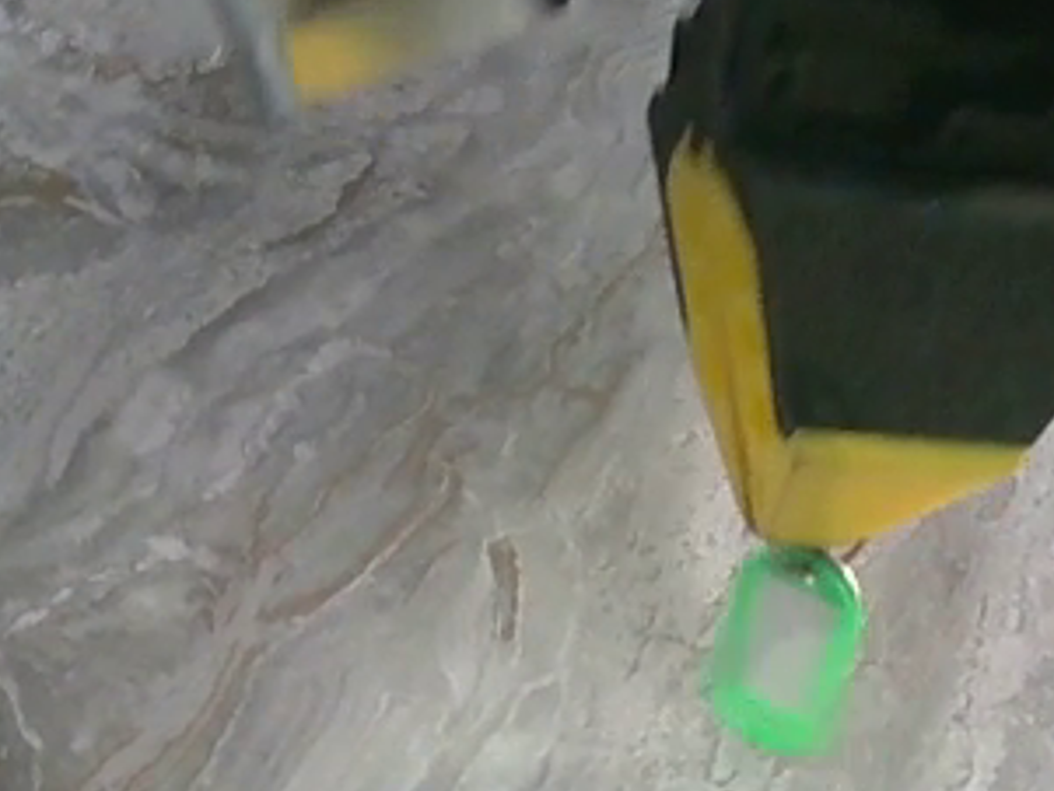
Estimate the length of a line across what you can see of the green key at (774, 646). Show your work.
Actual span ~ 2.5 cm
Endpoints: (716, 627), (852, 672)
Apparent span = sqrt((852 - 716)**2 + (672 - 627)**2) = 143 px
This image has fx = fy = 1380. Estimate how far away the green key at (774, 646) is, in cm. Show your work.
Depth = focal length * actual span / apparent span = 1380 * 2.5 / 143 = 24.1 cm
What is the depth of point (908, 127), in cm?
16.7
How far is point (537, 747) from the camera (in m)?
0.260
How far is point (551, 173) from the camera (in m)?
0.344
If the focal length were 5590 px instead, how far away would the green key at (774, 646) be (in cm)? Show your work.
Depth = focal length * actual span / apparent span = 5590 * 2.5 / 143 = 97.7 cm
